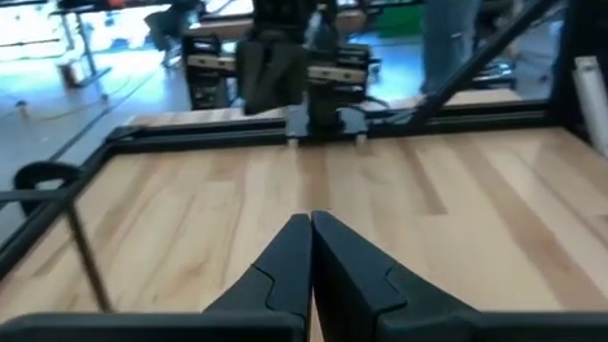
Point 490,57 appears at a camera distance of 61.8 cm.
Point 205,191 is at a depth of 56.6 cm.
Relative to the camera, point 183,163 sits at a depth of 64.1 cm.
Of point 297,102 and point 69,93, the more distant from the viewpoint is point 69,93.
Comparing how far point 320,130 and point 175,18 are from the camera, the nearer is point 320,130.
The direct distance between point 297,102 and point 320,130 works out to 27.6 cm.
